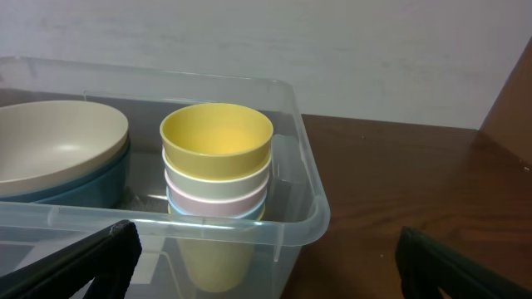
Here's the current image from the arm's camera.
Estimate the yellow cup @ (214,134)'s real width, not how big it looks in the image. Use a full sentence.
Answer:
To fit around the yellow cup @ (214,134), the fingers should spread 6.6 cm.
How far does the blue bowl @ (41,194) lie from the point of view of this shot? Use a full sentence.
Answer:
The blue bowl @ (41,194) appears at a camera distance of 22.8 cm.
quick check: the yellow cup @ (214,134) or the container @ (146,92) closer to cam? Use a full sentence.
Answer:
Between the yellow cup @ (214,134) and the container @ (146,92), the lens is nearest to the yellow cup.
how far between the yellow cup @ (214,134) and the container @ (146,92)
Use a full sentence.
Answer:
From the yellow cup @ (214,134) to the container @ (146,92) it is 21.0 cm.
